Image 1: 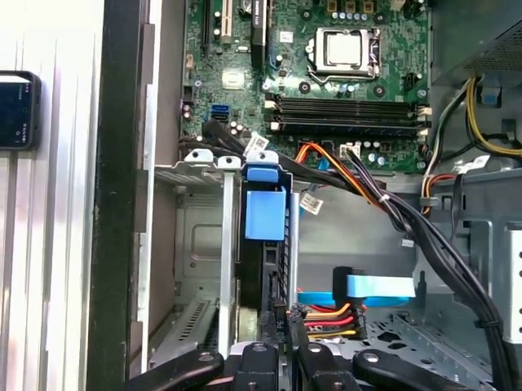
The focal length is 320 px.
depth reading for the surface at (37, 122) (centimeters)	32
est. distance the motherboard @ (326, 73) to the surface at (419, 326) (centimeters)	26
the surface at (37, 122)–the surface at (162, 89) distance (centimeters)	16
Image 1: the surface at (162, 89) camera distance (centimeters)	25
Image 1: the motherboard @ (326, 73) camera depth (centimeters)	32
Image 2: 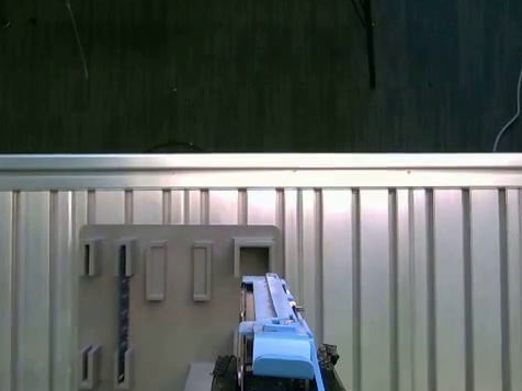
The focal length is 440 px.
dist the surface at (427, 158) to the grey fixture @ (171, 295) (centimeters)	31
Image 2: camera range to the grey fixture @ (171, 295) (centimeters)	44
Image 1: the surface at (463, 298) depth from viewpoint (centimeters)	21
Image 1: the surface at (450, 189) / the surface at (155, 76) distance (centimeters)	25
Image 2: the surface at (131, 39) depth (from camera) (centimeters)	127
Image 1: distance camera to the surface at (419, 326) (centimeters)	31
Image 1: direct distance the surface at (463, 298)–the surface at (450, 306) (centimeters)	9
